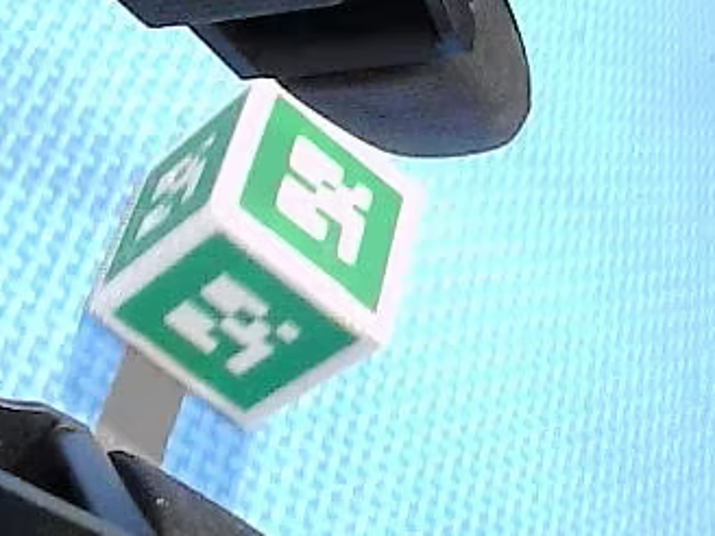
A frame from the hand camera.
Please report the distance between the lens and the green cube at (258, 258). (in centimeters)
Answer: around 20.1 cm
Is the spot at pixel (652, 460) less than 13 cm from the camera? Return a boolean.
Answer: false
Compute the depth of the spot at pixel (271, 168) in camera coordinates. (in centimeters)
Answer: around 20.8 cm
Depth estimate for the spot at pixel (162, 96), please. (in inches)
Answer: around 9.9 in
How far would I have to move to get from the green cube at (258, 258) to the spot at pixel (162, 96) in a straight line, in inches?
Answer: around 2.4 in
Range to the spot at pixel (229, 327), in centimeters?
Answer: around 21.3 cm
